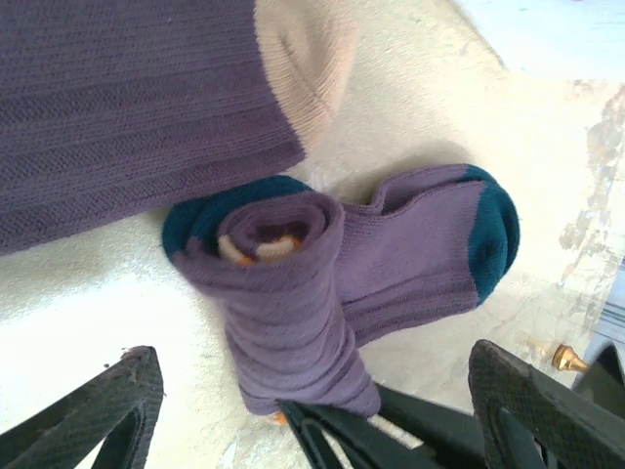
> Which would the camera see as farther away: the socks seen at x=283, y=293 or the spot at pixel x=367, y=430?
The spot at pixel x=367, y=430
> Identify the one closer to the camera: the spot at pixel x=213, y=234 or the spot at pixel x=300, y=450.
The spot at pixel x=213, y=234
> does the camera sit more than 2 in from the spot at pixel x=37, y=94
Yes
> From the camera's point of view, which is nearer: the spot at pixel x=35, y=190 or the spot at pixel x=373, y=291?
The spot at pixel x=35, y=190
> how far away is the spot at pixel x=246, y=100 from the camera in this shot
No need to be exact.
5 in
